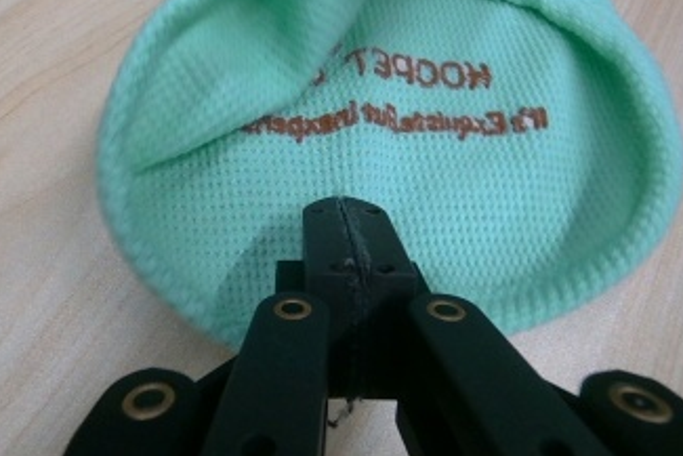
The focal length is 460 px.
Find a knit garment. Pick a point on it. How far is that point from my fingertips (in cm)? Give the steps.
Where the fingertips would meet: at (339, 238), depth ≈ 11.4 cm
Knit garment: at (436, 87), depth ≈ 11.3 cm
Forward = object depth - fingertip depth = 11.3 - 11.4 = -0.1 cm
Right of the fingertips ≈ 2.4 cm
Down from the fingertips ≈ -3.7 cm
Distance = √(forward² + right² + down²) = √((-0.1)² + 2.4² + (-3.7)²) = 4.4 cm
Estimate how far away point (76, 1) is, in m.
0.133
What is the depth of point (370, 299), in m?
0.076
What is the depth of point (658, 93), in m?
0.114
